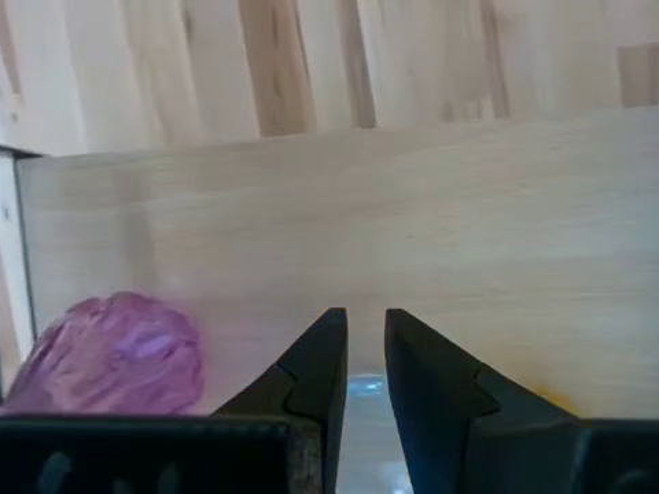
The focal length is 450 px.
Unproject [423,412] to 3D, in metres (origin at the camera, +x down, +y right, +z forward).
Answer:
(0.029, 0.016, 0.077)

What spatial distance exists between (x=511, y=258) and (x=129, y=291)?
6.73 inches

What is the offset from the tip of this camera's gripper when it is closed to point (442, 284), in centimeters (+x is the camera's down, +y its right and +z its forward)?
(-0.3, 4.0, 8.7)

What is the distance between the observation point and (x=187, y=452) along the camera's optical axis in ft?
0.11

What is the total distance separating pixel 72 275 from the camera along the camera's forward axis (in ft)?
0.66

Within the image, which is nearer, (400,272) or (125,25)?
(400,272)

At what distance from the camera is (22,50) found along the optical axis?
343 mm

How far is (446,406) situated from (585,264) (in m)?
0.16

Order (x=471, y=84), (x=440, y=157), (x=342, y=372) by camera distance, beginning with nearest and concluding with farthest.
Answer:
(x=342, y=372) → (x=440, y=157) → (x=471, y=84)

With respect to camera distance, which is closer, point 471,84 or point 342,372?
point 342,372

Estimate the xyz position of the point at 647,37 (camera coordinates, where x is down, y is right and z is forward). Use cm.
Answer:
(-15.5, 23.6, 32.6)

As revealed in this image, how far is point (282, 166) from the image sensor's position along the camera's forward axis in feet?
0.64

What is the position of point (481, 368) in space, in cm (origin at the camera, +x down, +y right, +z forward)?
(2.0, 2.5, 7.3)

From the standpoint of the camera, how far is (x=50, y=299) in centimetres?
20.1

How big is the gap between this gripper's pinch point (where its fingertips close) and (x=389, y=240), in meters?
0.09

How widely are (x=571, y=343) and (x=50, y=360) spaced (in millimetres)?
204

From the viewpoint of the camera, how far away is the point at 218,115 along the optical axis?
34.1 cm

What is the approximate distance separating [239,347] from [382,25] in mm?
262

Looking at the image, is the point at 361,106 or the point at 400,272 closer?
the point at 400,272

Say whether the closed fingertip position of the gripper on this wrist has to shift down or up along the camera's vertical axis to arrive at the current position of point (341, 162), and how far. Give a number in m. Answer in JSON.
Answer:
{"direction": "up", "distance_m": 0.057}

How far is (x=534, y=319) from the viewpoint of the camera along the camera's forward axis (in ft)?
0.64

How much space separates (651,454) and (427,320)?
0.16 meters

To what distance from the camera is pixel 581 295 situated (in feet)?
0.64

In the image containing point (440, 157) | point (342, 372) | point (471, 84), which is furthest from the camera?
point (471, 84)

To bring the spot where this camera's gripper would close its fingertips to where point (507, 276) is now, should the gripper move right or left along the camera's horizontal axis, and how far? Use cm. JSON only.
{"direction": "right", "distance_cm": 6.8}

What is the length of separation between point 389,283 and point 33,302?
16.2cm

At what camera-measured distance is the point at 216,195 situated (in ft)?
0.65
